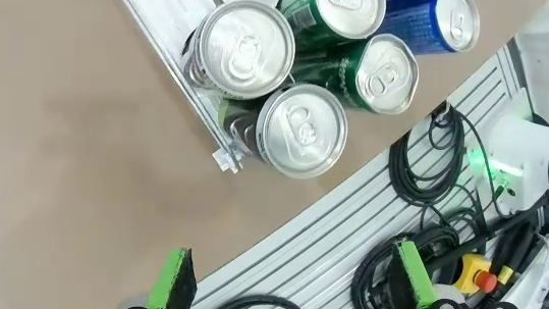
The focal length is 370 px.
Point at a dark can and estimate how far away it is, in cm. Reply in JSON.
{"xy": [373, 74], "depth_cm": 21.8}
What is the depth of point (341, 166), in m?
0.38
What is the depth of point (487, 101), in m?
0.59
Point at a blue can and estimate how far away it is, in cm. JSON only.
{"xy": [443, 24], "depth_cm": 22.7}
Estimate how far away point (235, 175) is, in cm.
35.9
